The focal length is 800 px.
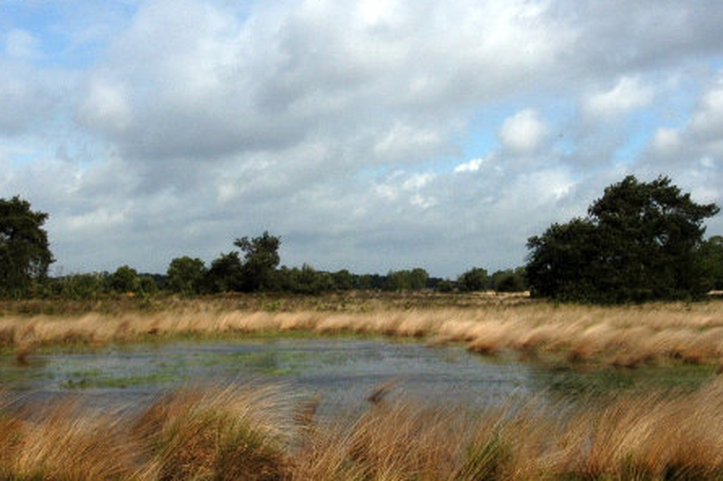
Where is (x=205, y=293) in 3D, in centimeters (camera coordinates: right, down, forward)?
(-1280, 433, 6580)

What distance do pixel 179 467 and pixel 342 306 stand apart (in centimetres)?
3821

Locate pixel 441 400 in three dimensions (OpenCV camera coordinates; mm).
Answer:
(1158, 2324, 11690)

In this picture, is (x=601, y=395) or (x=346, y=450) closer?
(x=346, y=450)

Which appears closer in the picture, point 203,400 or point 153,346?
point 203,400

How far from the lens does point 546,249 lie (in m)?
54.8

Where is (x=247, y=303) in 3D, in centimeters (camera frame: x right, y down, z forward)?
(-683, 375, 4814)

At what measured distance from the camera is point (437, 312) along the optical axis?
32597 mm

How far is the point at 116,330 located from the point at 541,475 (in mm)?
20771

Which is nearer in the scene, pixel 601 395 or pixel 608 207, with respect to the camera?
pixel 601 395

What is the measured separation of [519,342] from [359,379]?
8283 millimetres

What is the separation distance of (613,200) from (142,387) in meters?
43.3

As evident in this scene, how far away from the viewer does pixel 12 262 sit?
6139 centimetres

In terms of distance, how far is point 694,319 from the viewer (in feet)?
106

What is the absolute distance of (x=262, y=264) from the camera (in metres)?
68.9

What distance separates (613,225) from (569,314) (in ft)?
72.8

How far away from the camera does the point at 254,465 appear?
756 cm

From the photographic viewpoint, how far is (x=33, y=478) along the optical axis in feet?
25.0

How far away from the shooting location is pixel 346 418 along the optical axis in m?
9.72

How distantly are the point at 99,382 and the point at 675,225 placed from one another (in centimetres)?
4432

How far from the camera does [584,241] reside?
165ft

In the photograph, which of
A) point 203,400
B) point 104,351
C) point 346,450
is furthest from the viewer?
point 104,351

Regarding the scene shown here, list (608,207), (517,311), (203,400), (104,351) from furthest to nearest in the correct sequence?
(608,207) → (517,311) → (104,351) → (203,400)
